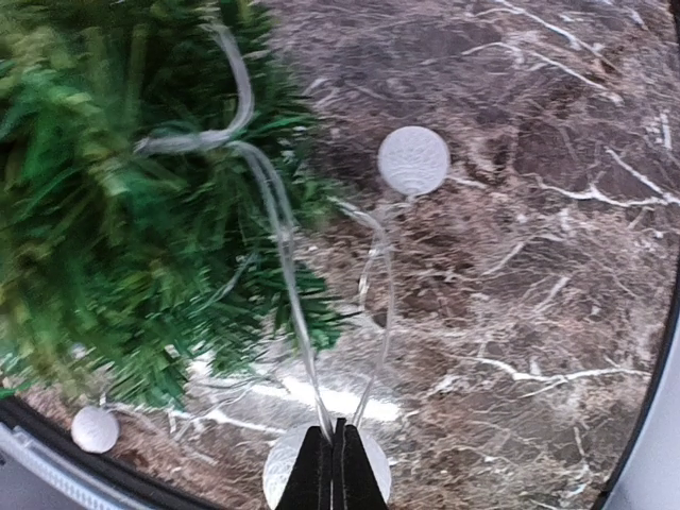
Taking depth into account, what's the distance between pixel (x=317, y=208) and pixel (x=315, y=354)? My estimate is 118 millimetres.
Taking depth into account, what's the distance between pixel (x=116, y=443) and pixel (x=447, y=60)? My estimate is 513 millimetres.
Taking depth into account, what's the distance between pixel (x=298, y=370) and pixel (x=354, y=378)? My estimate is 48 millimetres.
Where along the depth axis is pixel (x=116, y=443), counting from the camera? Around 324 millimetres.
